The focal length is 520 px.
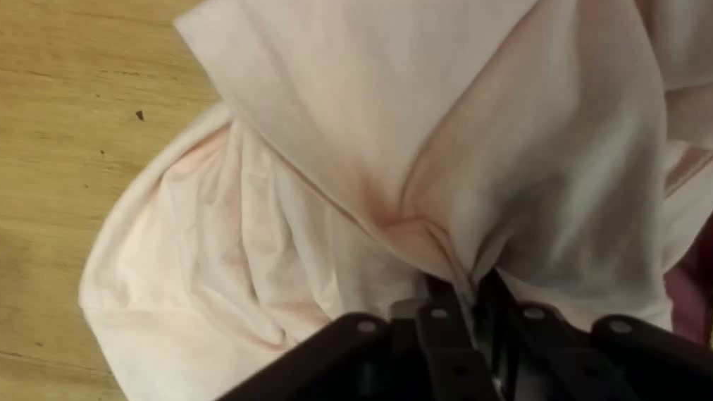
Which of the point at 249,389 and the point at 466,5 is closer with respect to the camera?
the point at 249,389

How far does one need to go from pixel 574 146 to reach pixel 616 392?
0.08m

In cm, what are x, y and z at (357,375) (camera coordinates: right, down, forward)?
(0.0, 3.9, 11.2)

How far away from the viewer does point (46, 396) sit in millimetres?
296

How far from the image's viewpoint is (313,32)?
0.16 meters

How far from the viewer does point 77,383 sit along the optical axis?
0.956 ft

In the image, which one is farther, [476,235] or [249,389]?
[476,235]

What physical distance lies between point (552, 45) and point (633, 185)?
0.05m

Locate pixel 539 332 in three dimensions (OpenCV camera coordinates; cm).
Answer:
(4.2, 3.0, 11.7)

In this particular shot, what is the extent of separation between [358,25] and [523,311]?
9.8 centimetres

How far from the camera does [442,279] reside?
0.14 m

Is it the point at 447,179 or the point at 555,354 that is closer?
the point at 555,354

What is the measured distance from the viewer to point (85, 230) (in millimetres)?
270

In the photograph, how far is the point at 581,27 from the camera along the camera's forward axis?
0.15m

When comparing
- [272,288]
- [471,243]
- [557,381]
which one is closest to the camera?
[557,381]

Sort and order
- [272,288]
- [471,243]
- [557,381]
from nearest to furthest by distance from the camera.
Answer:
[557,381] < [471,243] < [272,288]

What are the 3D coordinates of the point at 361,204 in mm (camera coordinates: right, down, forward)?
(2, 1, 163)

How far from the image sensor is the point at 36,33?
251 millimetres

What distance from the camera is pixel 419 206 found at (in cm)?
16.1

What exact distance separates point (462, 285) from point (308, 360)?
0.192ft

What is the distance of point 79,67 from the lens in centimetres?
25.2

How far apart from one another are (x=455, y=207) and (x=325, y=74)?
5.9cm

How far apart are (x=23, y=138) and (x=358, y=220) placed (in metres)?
0.20
